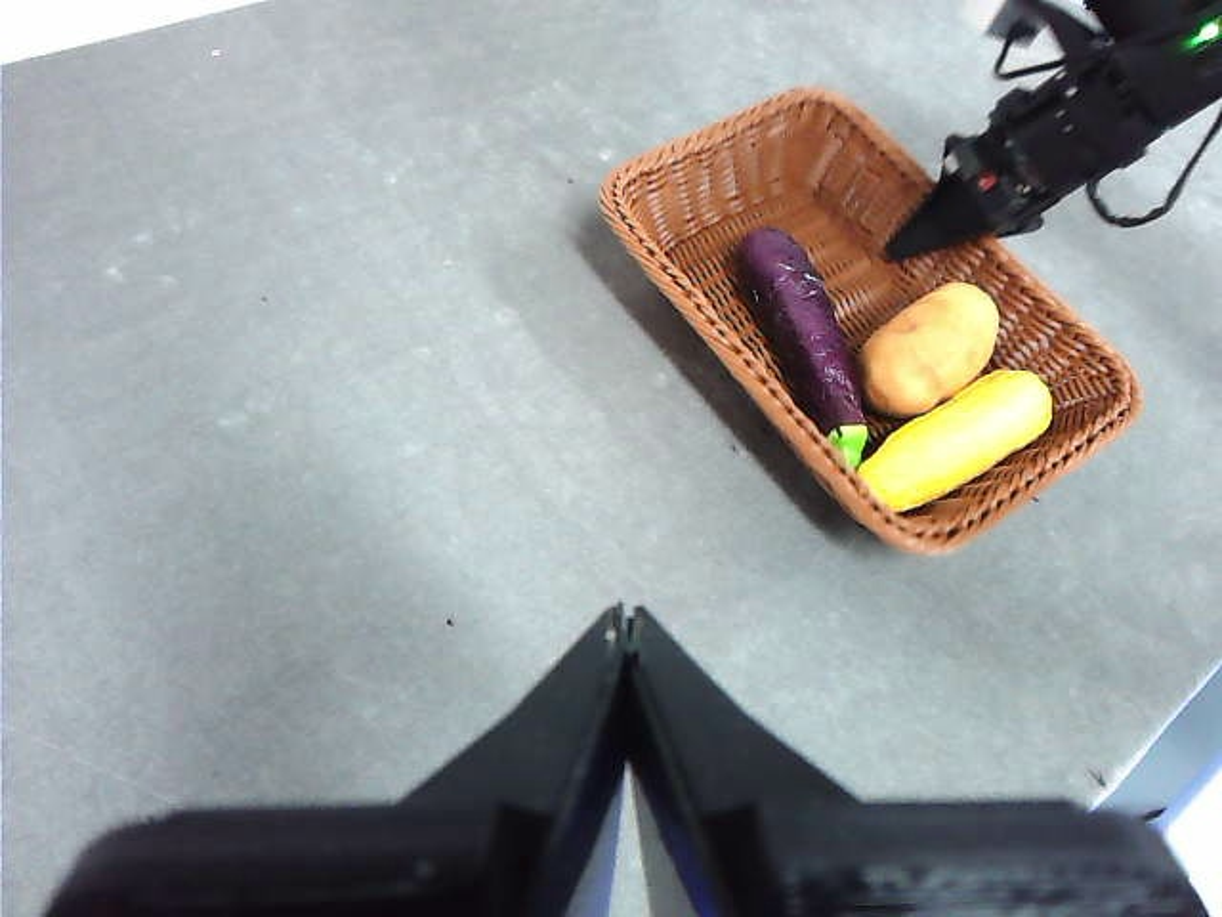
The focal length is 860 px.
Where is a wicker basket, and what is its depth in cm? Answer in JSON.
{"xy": [799, 163], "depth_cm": 59.8}
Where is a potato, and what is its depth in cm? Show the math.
Pixel: (936, 344)
Opposite edges: (864, 394), (995, 307)
Span in pixels = √((995 - 864)² + (394 - 307)²) = 157 px
Actual span ≈ 9.0 cm
Depth = focal length · actual span / span in pixels = 860 · 9.0 / 157 = 49.3 cm
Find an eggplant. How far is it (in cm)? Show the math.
Pixel: (791, 304)
Opposite edges: (778, 359), (842, 334)
Span in pixels = √((842 - 778)² + (359 - 334)²) = 69 px
Actual span ≈ 3.9 cm
Depth = focal length · actual span / span in pixels = 860 · 3.9 / 69 = 48.6 cm
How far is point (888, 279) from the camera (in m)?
0.572
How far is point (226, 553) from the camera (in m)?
0.435
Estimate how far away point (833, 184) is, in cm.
58.9
